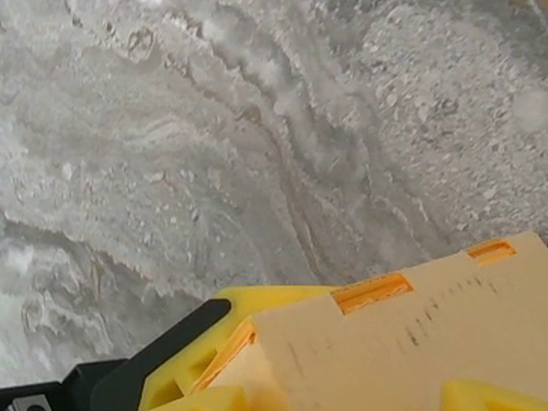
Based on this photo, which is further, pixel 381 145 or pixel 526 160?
pixel 381 145

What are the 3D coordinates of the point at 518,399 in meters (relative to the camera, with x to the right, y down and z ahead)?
(0.034, 0.027, 0.079)

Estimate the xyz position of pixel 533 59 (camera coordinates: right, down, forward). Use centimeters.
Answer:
(7.3, -4.1, 15.8)

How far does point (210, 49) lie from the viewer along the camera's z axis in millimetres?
254

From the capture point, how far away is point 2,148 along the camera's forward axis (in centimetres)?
40.2

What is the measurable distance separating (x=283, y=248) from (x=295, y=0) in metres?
0.094

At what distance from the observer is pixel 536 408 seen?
77 millimetres

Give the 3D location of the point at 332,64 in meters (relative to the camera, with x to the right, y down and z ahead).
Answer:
(0.021, -0.050, 0.208)

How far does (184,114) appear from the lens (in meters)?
0.268

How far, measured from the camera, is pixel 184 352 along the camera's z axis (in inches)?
5.49

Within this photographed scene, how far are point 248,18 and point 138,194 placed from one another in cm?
10.6

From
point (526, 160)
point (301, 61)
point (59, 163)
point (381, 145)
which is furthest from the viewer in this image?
point (59, 163)

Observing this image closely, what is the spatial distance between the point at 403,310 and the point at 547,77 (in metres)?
0.086

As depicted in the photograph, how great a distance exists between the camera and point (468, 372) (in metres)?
0.111

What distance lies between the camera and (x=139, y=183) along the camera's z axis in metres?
0.295

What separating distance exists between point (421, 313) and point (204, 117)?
0.542 ft

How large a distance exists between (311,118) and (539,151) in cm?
8.5

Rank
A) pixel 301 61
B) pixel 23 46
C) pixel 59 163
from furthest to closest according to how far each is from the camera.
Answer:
pixel 23 46 → pixel 59 163 → pixel 301 61

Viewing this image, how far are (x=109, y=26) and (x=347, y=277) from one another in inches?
7.49

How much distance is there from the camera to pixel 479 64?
16.9 cm

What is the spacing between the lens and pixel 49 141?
0.357 meters

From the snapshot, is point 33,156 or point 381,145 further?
point 33,156

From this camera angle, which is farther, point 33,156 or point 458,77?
point 33,156
